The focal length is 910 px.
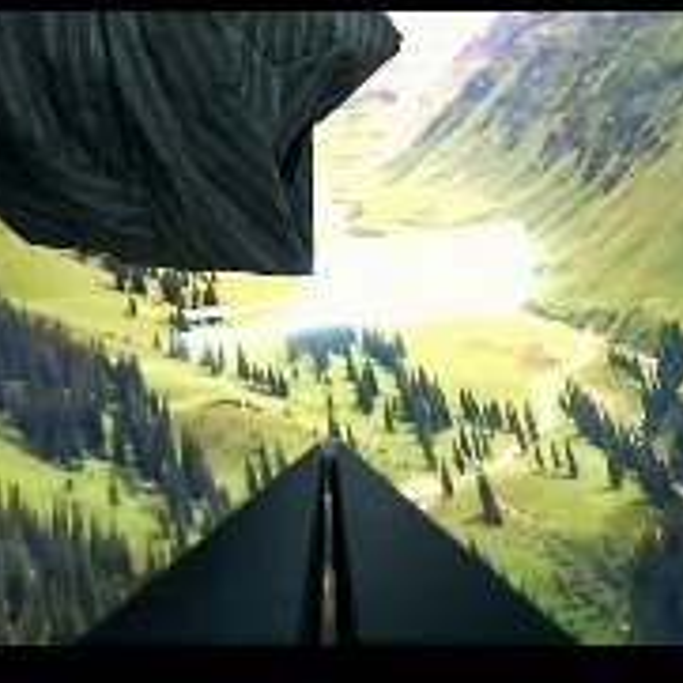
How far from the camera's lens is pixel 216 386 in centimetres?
50.9

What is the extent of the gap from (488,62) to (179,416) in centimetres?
35.4

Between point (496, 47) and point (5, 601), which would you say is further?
point (496, 47)

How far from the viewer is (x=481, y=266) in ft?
1.950

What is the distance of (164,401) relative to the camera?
0.495 meters

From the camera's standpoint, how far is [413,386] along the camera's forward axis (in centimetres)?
54.4

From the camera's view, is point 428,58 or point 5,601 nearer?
point 5,601

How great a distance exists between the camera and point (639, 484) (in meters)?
0.528

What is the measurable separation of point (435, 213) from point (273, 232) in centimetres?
14.3

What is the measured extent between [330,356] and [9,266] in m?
0.191

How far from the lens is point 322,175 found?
602 mm

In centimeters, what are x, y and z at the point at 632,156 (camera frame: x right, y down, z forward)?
(20.6, -13.2, 65.3)

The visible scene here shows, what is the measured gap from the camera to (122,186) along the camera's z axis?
1.544ft

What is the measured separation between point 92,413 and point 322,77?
22.5 cm

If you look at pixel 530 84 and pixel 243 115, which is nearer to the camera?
pixel 243 115

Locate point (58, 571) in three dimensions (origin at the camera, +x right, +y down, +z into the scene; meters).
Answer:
(-0.137, 0.111, 0.432)

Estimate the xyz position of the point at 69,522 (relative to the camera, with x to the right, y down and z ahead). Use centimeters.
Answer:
(-13.6, 9.1, 44.8)

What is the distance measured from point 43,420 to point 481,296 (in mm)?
279

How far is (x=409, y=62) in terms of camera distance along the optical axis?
0.647 meters

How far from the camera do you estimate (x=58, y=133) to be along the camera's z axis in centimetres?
45.4

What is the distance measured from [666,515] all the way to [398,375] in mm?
171
